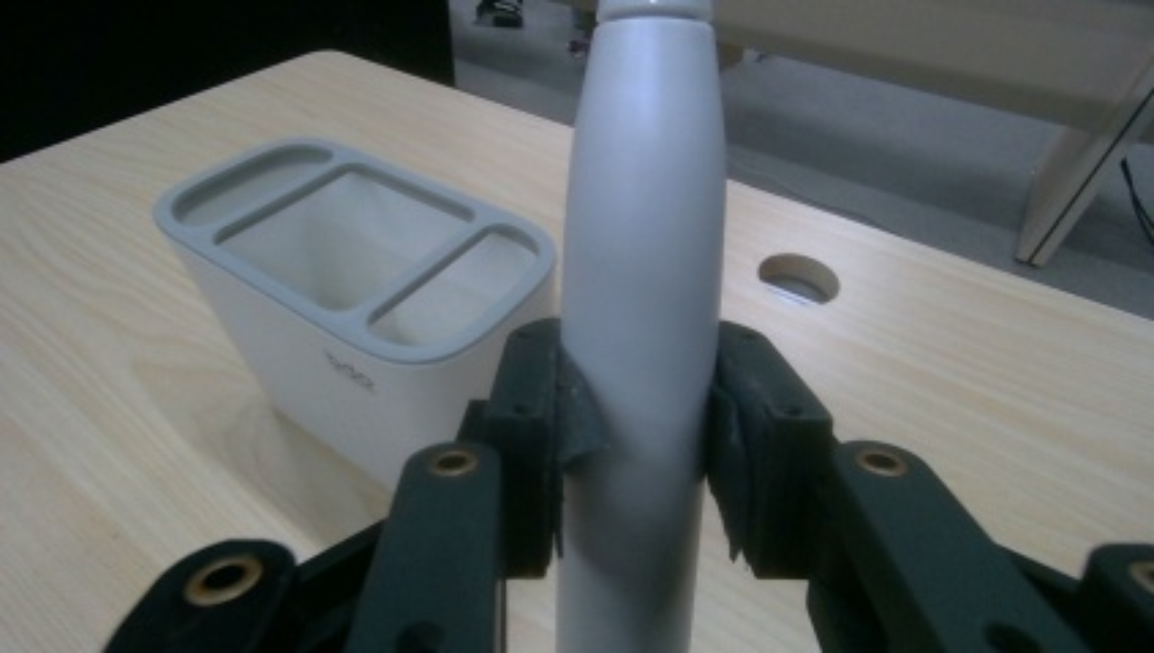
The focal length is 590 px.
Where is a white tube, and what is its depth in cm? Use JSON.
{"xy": [646, 170], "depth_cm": 8.1}
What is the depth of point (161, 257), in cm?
36.9
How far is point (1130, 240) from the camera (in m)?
1.481
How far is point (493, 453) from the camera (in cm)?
7.1
